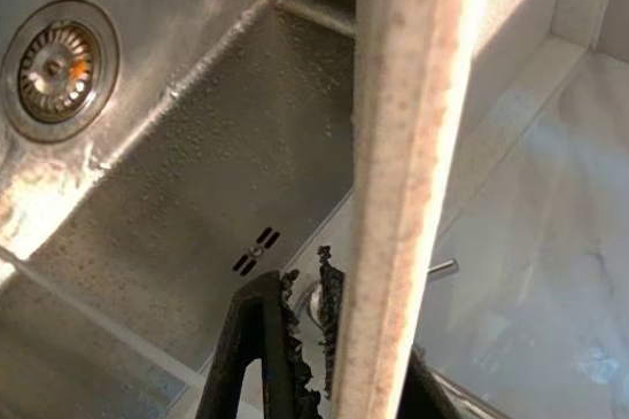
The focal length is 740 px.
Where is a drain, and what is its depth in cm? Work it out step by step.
Pixel: (59, 70)
Edge pixels: (50, 141), (68, 0)
Apparent size = sqrt((68 - 50)^2 + (141 - 0)^2) = 142 px
Real size ≈ 10.9 cm
Distance from the camera = focal length * real size / apparent size = 740 * 10.9 / 142 = 56.8 cm
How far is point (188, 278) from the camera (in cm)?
61.5
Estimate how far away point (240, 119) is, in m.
0.670
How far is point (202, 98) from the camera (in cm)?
68.3
